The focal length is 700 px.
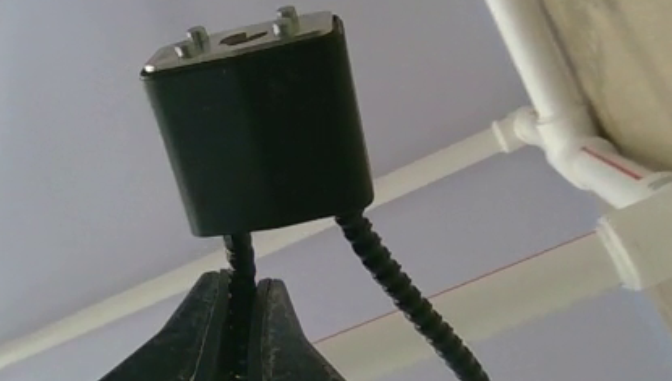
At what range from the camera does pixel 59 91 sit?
80.6 centimetres

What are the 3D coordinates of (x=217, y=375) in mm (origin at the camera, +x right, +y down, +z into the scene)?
(-17, 26, 99)

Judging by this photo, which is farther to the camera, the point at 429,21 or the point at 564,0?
the point at 429,21

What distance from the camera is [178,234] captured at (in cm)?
74.9

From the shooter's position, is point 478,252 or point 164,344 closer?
point 164,344

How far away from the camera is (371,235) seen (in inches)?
4.98

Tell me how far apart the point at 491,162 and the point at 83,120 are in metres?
0.461

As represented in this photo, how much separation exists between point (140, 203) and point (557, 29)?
49.2 centimetres

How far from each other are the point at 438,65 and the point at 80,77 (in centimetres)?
41.6

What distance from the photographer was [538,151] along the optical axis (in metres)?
0.678

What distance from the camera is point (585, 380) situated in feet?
2.127

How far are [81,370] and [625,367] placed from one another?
553mm

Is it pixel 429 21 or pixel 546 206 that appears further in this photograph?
pixel 429 21

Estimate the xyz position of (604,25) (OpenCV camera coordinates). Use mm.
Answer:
(129, -80, 345)

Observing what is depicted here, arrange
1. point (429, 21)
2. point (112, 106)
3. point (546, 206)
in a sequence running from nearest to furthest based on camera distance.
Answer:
1. point (546, 206)
2. point (429, 21)
3. point (112, 106)

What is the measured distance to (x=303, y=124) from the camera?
0.113 metres

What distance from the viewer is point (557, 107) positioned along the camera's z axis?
0.461 m

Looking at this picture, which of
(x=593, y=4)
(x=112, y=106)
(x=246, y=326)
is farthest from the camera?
(x=112, y=106)

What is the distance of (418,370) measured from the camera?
26.89 inches

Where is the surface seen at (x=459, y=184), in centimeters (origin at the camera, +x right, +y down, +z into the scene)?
(11.8, -0.7, 69.1)

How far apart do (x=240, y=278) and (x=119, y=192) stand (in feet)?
2.236

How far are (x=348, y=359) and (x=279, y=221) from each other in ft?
0.667

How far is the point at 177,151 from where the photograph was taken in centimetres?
11.7
